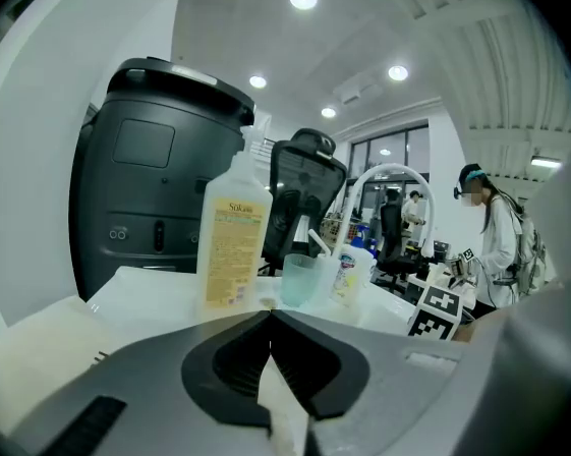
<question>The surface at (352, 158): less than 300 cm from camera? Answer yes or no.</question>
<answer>no</answer>
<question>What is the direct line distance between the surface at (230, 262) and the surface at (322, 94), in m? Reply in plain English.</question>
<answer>The real-world distance between the surface at (230, 262) and the surface at (322, 94) is approximately 6.321 m.</answer>
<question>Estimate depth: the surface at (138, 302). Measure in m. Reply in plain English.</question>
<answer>The surface at (138, 302) sits 0.172 m from the camera.</answer>
